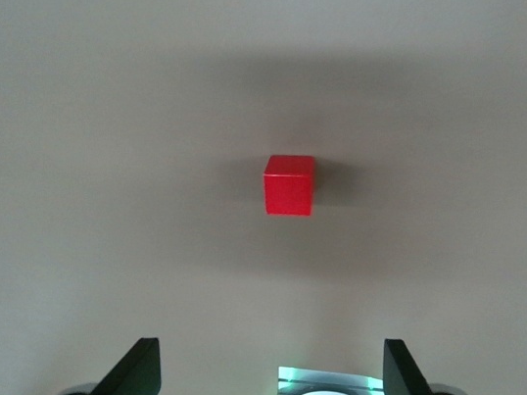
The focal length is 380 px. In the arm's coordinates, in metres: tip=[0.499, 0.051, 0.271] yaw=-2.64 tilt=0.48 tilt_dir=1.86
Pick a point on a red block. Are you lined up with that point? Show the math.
Red block: at (288, 174)
Where the gripper would land: (314, 125)
Gap right in the picture: about -0.022 m
Gap up in the picture: about -0.035 m
Picture right, in the arm's axes = (cos(yaw), sin(yaw)) = (cos(-2.64), sin(-2.64)) = (-0.877, -0.481)
Picture up, in the arm's axes = (-sin(yaw), cos(yaw)) = (0.481, -0.877)
Move = gap right * picture right + gap up * picture up = -0.022 * (-0.877, -0.481) + (-0.035) * (0.481, -0.877) = (0.002, 0.041) m
New position = tip + move = (0.499, 0.051) + (0.002, 0.041) = (0.501, 0.092) m
Length of the move = sqrt(0.002^2 + 0.041^2) = 0.041 m
Lined up (within 0.02 m)? 0.041 >= 0.02, so no
